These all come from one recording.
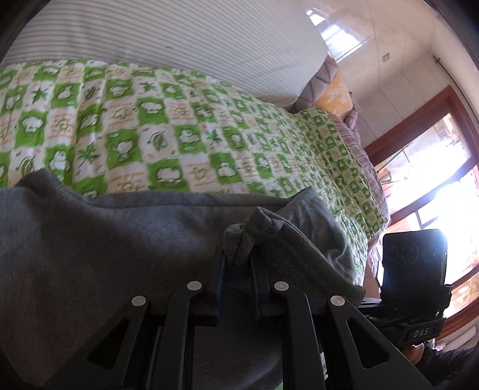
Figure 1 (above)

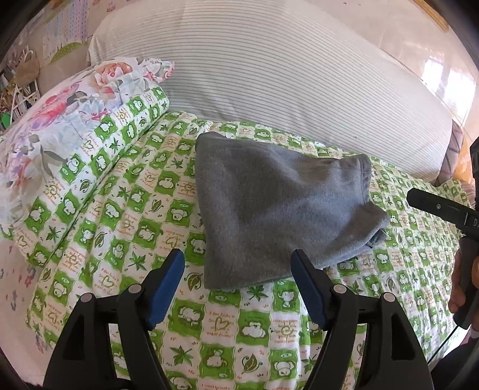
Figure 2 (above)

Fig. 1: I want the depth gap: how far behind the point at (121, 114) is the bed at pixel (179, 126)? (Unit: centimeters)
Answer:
approx. 4.2 cm
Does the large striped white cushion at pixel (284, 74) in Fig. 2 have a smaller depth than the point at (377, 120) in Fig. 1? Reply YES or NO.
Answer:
YES
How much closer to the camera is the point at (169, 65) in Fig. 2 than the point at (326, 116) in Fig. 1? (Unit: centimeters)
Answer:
26.8 cm
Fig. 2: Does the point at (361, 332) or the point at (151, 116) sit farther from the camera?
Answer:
the point at (151, 116)
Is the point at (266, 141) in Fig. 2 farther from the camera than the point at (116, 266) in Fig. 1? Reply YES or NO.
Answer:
YES
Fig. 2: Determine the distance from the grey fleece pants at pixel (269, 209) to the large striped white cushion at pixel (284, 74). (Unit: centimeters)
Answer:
approx. 36.7 cm
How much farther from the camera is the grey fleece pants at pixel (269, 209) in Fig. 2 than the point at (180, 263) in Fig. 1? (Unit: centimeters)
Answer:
11.2 cm
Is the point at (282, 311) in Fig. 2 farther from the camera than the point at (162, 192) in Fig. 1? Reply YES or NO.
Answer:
YES
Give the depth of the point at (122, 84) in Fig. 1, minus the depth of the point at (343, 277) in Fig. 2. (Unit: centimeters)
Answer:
-6.7 cm
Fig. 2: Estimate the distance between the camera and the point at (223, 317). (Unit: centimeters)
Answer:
approx. 18.1 cm
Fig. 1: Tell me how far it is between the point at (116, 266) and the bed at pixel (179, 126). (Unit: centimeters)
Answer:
approx. 16.3 cm
